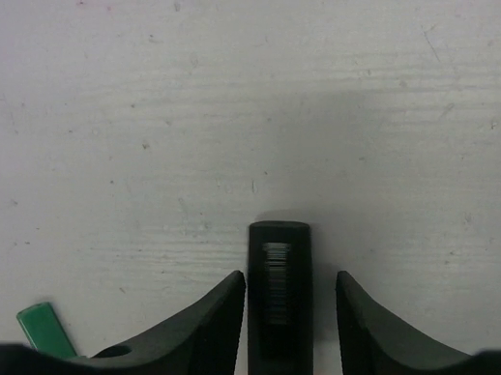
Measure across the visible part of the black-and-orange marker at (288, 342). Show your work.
Actual size ≈ 2.4 cm
Edges: (249, 342), (311, 342)
Size in pixels = 311 - 249 = 62 px
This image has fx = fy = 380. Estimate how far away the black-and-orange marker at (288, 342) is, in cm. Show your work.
Depth = focal length × actual size / size in pixels = 380 × 2.4 / 62 = 14.7 cm
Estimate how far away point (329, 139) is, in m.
0.137
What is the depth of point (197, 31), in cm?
13.1
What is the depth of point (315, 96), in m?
0.134
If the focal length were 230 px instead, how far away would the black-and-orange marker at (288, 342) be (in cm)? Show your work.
Depth = focal length × actual size / size in pixels = 230 × 2.4 / 62 = 8.9 cm
